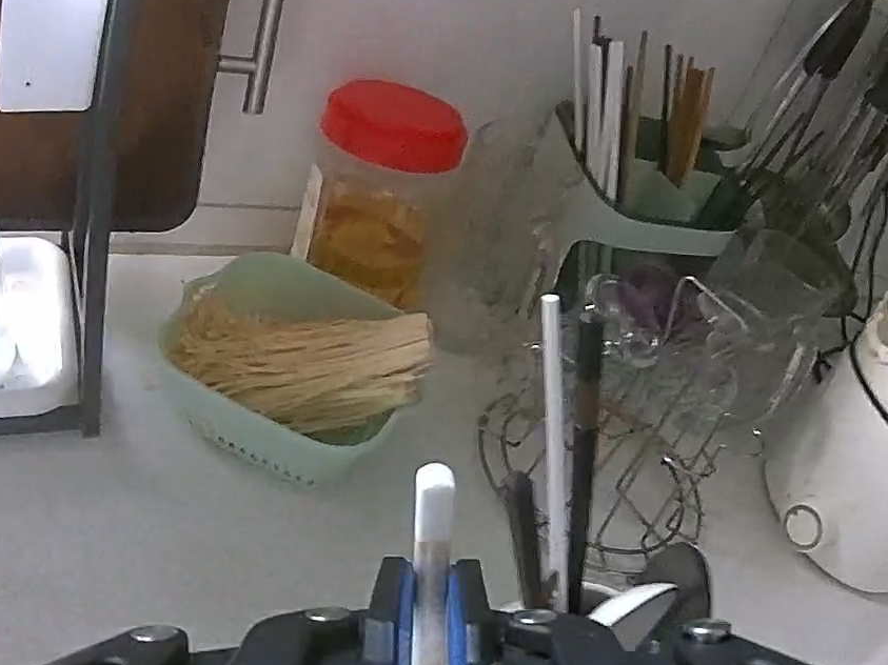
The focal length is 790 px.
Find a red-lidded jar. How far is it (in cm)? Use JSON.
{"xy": [389, 154], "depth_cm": 46.7}
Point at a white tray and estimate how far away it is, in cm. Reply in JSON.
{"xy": [32, 282], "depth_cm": 48.0}
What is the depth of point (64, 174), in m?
0.404
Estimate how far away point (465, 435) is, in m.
0.540
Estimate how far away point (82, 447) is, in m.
0.425
